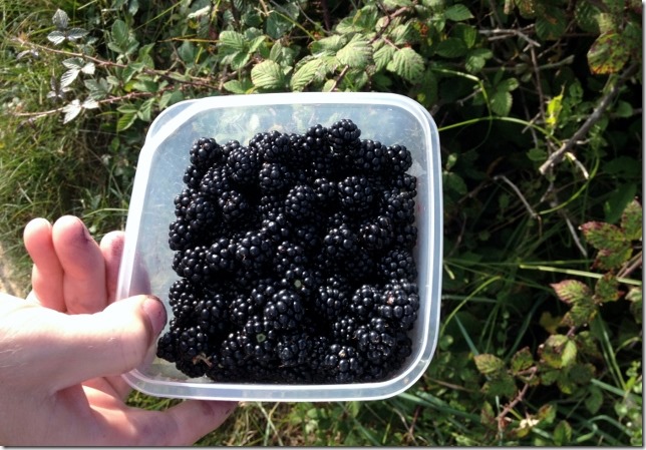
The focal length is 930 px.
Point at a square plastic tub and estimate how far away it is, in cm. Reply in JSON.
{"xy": [244, 126], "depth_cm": 42.5}
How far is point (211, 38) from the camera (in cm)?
47.1
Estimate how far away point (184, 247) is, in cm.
39.5
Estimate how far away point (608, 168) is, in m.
0.448
